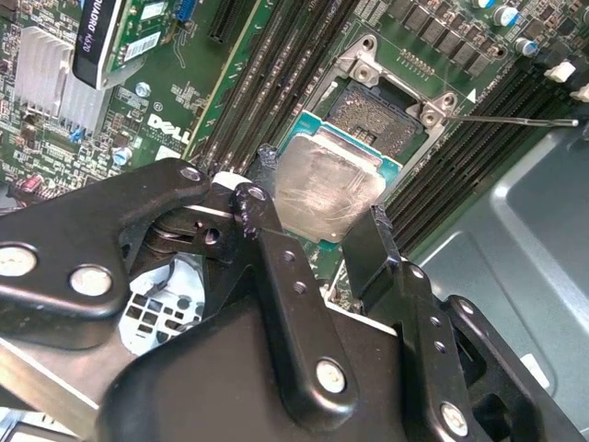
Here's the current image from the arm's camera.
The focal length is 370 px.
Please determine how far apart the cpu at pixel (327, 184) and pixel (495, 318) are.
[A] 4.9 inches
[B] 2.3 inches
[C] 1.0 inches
A
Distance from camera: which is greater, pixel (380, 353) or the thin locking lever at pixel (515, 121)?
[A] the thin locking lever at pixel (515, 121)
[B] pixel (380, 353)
A
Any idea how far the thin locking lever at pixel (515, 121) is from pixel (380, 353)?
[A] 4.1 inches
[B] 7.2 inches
B
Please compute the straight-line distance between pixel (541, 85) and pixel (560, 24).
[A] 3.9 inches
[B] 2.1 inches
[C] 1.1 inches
C
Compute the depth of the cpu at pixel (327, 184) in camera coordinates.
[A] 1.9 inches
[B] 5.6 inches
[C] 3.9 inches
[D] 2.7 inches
B
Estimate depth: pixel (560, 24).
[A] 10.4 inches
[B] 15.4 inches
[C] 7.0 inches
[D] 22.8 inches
C
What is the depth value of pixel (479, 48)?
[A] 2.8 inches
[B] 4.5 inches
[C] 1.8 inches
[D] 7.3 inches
D
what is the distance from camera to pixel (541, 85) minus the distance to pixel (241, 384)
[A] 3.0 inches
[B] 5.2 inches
B
